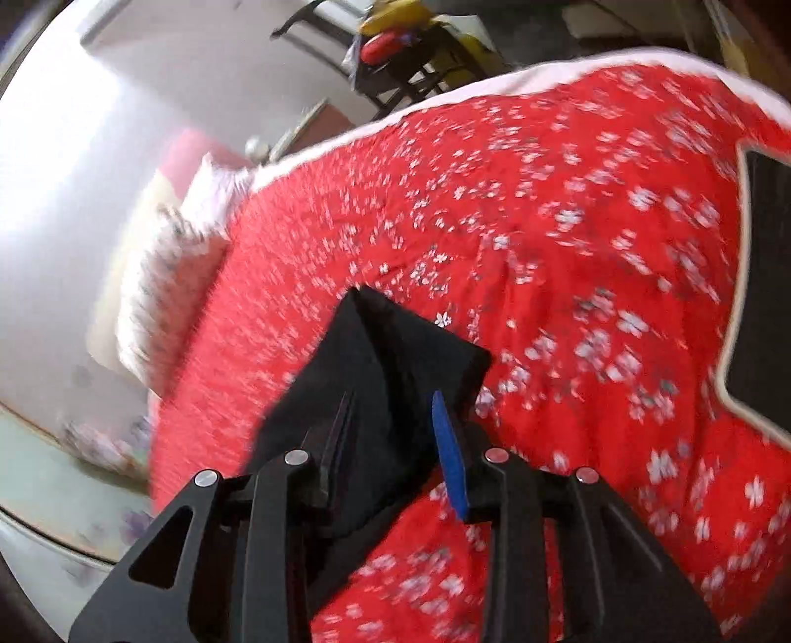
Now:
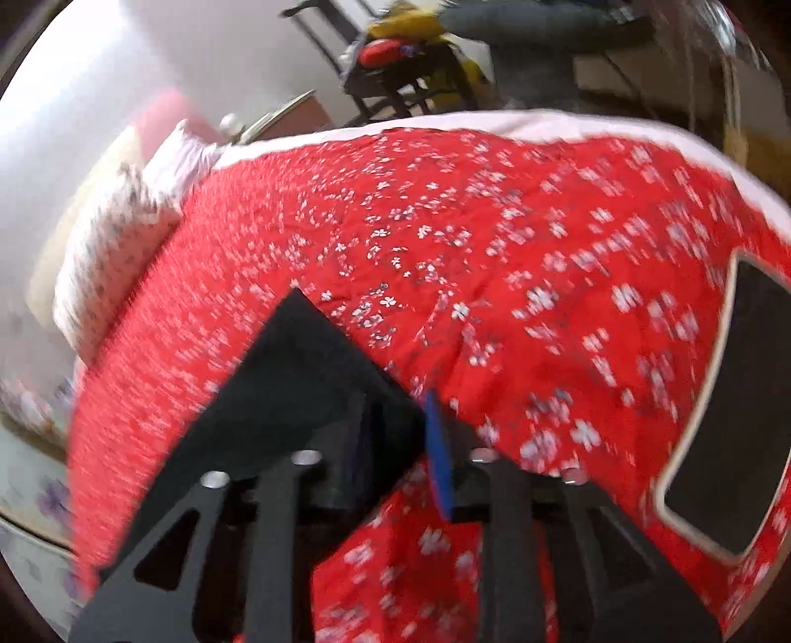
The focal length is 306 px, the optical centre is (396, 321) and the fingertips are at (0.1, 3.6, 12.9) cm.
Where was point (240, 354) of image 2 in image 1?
[312, 341]
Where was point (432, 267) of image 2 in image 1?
[473, 220]
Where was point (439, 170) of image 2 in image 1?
[461, 138]
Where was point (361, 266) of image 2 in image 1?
[410, 236]
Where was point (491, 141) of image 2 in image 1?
[500, 101]
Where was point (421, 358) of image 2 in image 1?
[475, 292]
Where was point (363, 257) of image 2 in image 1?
[410, 228]
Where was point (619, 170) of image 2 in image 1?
[614, 95]
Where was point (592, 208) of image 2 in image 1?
[597, 133]
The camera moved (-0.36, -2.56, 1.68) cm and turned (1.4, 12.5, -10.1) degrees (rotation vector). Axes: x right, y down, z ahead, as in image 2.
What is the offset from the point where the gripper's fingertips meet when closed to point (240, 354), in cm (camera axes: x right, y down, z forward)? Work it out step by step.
In image 1: (312, 341)
Lens distortion: too large to triangulate
Estimated depth ≈ 25.1 cm
Right of the camera ≈ -14.2 cm
Down from the camera ≈ 3.0 cm
Offset = (right, down, depth) − fingertips = (-14.2, 3.0, 25.1) − (0.1, 3.6, 12.9) = (-14.3, -0.6, 12.2) cm
Would the fingertips close on that exact spot? no
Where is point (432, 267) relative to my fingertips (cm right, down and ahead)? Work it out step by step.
In image 1: (473, 220)
Lens distortion: too large to triangulate
Estimated depth ≈ 19.2 cm
Right of the camera = (x − centre x) × depth ÷ focal length = (432 − 396) × 19.2 ÷ 306 = 2.3 cm
Down from the camera = (y − centre y) × depth ÷ focal length = (267 − 321) × 19.2 ÷ 306 = -3.4 cm
Offset = (right, down, depth) − fingertips = (2.3, -3.4, 19.2) − (0.1, 3.6, 12.9) = (2.2, -7.0, 6.3) cm
Would the fingertips close on that exact spot? no
